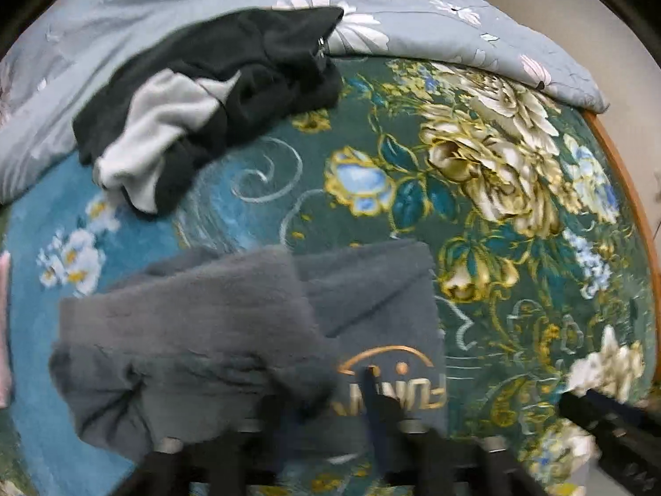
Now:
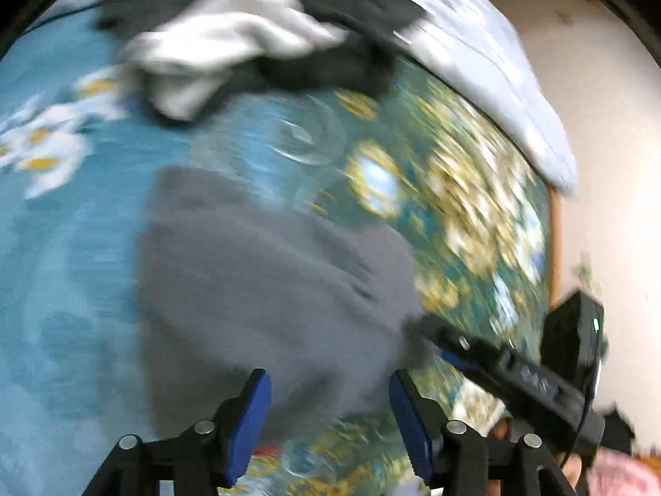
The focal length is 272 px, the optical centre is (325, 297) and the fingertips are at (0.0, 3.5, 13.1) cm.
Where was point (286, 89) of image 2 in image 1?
[240, 142]
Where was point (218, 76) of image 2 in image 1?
[155, 167]
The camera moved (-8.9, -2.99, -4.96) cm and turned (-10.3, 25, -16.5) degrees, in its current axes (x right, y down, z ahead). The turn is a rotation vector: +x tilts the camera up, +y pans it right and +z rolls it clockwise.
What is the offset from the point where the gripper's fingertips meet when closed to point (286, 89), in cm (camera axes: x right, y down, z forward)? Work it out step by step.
Match in image 1: (240, 142)
Lens distortion: large, but it mostly cancels out here
Without the rotation = (240, 142) rotated by (10.3, -25, 16.5) degrees = (135, -35)
Disparity in x = 135 - 286 = -151 px
Pixels from centre = 135 - 325 = -190 px
Depth = (focal length * move right - pixels from centre * move ahead) / disparity = (272 * (-8.9) - (-190) * (-4.96)) / (-151) = (-2420.8 - 942.4) / (-151) = -3363.2 / (-151) = 22.3 cm
Right of the camera ≈ -4.2 cm
Down from the camera ≈ -22.1 cm
From the fingertips = (right, down, depth) - fingertips = (-4.2, -22.1, 22.3) - (0.0, 3.5, 13.1) = (-4.2, -25.6, 9.2) cm
Between the fingers? no
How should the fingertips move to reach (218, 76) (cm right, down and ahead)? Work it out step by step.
Match in image 1: (155, 167)
Lens distortion: too large to triangulate
Depth by eye ≈ 15.3 cm
Right of the camera ≈ -8.7 cm
Down from the camera ≈ -18.0 cm
From the fingertips = (right, down, depth) - fingertips = (-8.7, -18.0, 15.3) - (0.0, 3.5, 13.1) = (-8.7, -21.5, 2.2) cm
Between the fingers? no
